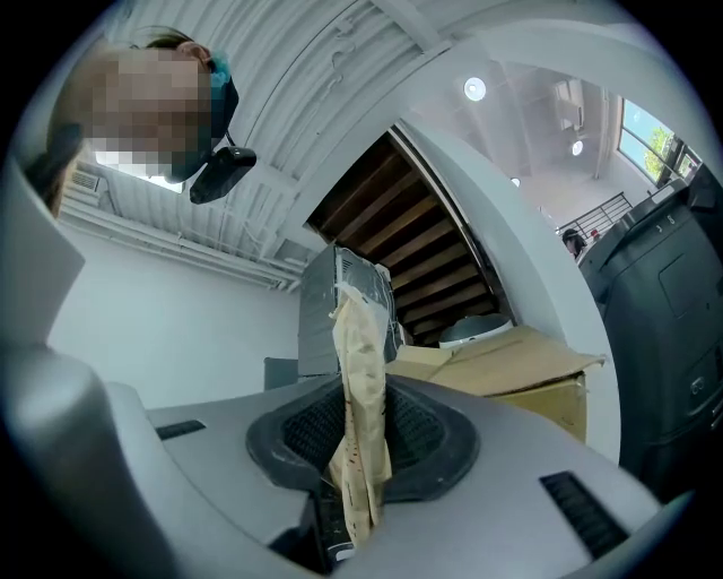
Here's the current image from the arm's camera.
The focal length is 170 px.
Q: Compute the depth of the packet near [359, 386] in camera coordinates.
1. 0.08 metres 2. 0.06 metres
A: 1
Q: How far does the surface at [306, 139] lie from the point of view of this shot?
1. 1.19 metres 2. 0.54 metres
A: 1
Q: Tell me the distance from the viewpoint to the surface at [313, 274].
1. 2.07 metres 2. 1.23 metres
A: 2
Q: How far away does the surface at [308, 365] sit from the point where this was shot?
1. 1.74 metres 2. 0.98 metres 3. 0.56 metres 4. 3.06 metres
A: 2
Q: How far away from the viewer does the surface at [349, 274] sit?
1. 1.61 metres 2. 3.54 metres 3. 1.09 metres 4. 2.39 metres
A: 3
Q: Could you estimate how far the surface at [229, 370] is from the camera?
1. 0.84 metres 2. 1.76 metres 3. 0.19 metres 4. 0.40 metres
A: 2
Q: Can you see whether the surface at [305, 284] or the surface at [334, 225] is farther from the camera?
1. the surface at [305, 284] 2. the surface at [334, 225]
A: 2
